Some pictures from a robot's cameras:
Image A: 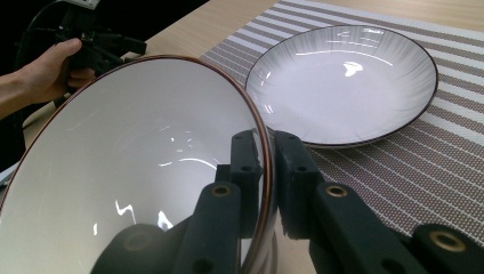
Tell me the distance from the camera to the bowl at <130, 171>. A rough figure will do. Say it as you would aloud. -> eighteen centimetres
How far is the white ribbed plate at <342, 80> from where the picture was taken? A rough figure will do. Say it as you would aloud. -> twenty-eight centimetres
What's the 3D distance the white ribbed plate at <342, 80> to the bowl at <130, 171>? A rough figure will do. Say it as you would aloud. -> twenty-three centimetres
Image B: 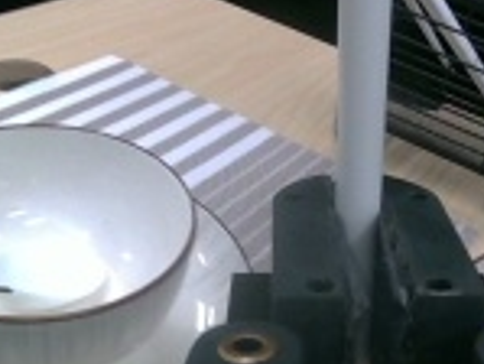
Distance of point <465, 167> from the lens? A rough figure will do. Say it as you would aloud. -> forty-five centimetres
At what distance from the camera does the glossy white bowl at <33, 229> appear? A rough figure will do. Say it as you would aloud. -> thirty centimetres
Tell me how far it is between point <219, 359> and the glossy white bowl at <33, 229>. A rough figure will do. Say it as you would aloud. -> twenty-five centimetres
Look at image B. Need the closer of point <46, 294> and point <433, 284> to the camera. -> point <433, 284>
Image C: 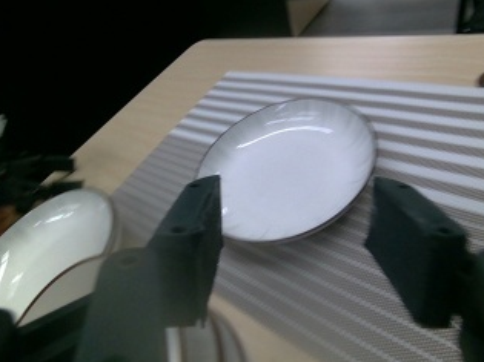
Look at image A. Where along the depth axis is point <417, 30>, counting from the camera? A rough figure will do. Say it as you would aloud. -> thirty-one centimetres
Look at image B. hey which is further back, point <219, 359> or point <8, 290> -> point <8, 290>
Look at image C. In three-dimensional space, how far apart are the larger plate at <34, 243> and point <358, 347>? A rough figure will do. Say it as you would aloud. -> thirty-eight centimetres
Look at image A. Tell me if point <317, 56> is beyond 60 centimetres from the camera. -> no
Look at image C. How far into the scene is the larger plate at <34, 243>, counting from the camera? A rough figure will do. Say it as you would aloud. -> forty-one centimetres
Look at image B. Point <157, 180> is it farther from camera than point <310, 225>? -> yes
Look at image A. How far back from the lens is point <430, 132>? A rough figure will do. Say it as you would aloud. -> twenty-two centimetres
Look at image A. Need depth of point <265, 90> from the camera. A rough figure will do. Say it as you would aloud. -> twenty-nine centimetres
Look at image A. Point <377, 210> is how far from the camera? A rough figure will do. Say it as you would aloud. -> nineteen centimetres
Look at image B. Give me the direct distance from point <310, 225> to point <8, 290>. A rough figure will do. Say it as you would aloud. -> eighteen centimetres
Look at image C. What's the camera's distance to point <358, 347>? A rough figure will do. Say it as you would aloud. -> twenty-two centimetres
